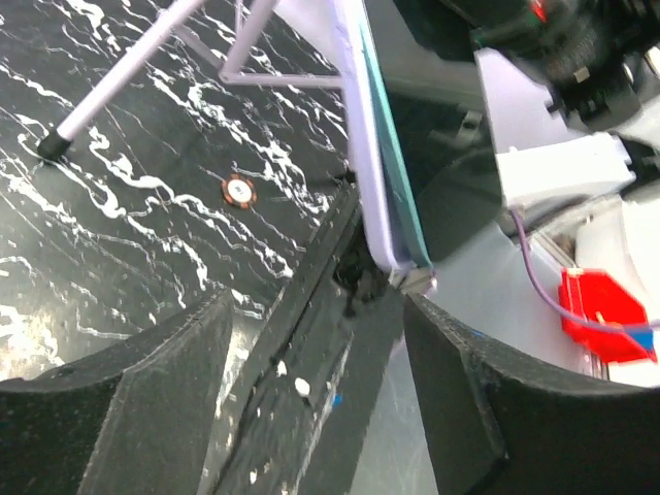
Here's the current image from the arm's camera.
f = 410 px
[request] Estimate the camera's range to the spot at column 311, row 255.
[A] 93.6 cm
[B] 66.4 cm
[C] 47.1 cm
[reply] [C] 47.1 cm
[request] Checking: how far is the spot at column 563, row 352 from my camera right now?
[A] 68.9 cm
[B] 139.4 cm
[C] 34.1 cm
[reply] [A] 68.9 cm
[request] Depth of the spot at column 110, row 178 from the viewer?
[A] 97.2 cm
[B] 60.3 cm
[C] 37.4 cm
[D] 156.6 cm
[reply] [C] 37.4 cm
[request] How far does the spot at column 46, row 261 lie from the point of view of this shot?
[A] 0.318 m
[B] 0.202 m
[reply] [A] 0.318 m
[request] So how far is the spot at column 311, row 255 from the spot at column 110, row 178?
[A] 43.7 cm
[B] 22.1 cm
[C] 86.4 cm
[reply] [B] 22.1 cm
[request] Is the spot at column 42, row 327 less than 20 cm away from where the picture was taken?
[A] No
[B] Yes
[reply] [A] No
